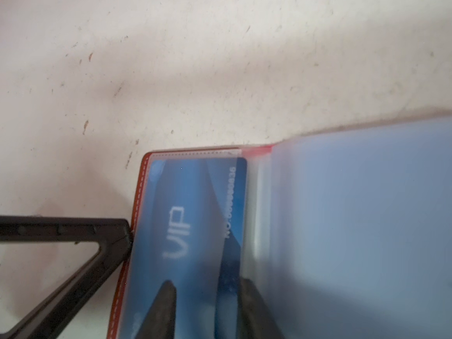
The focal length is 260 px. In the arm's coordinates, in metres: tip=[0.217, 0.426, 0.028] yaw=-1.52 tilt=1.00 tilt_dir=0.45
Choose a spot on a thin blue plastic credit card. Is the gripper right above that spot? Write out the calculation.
Thin blue plastic credit card: at (190, 224)
Spot straight below the gripper: (208, 292)
Gap right in the image ≈ -0.008 m
Gap up in the image ≈ 0.024 m
Image right, in the arm's axes = (cos(yaw), sin(yaw)) = (cos(-1.52), sin(-1.52)) = (0.051, -0.999)
Image up, in the arm's axes = (-sin(yaw), cos(yaw)) = (0.999, 0.051)
Move = gap right × image right + gap up × image up = -0.008 × (0.051, -0.999) + 0.024 × (0.999, 0.051) = (0.024, 0.009) m
Goal = tip + move = (0.217, 0.426) + (0.024, 0.009) = (0.241, 0.435) m
Length of the move = √(0.024² + 0.009²) = 0.026 m
Lined up (within 0.02 m)? 0.026 ≥ 0.02, so no
